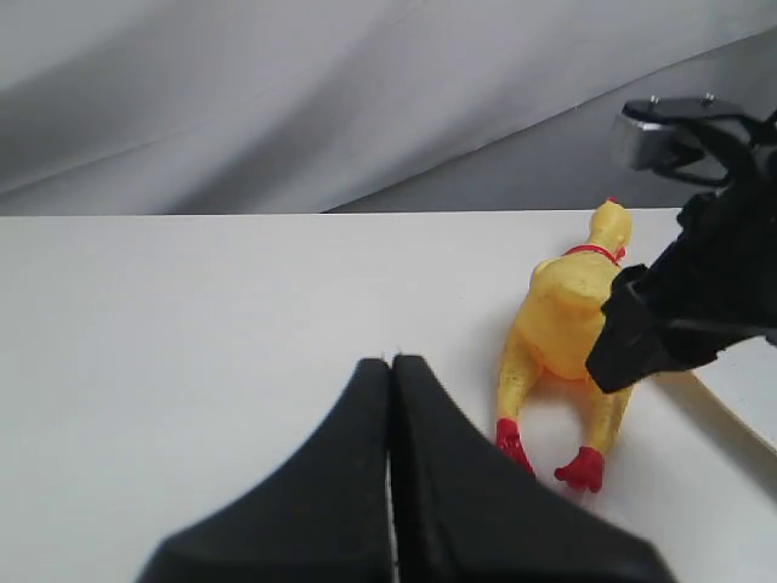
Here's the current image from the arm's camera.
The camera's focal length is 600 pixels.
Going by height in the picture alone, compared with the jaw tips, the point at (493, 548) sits lower.
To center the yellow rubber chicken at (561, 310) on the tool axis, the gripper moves 10.5 cm to the right and 8.2 cm down.
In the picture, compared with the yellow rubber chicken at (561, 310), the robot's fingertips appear lower.
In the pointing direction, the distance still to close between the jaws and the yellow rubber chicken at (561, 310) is 23.1 cm.
